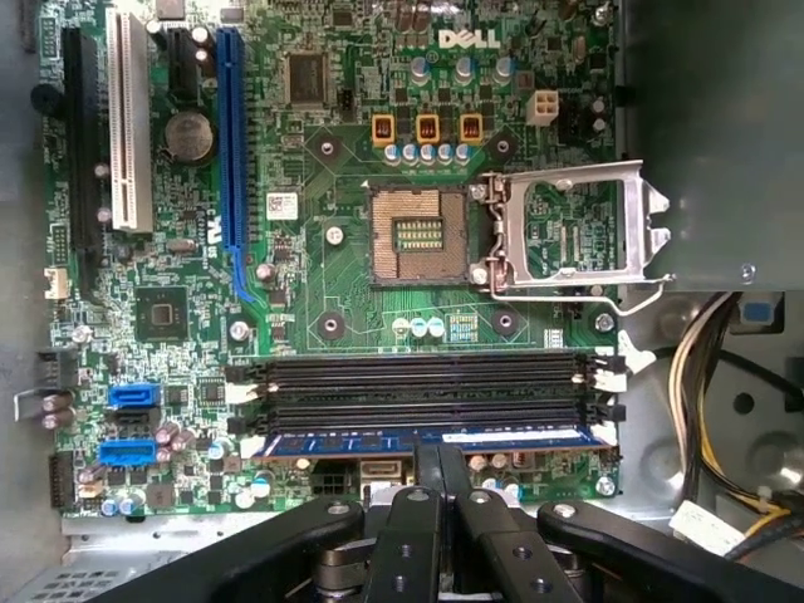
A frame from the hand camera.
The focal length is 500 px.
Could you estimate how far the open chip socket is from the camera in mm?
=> Around 211 millimetres.
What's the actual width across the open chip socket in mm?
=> Best guess: 39 millimetres.
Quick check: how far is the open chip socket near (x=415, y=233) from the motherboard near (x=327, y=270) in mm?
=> Estimated: 41 millimetres.
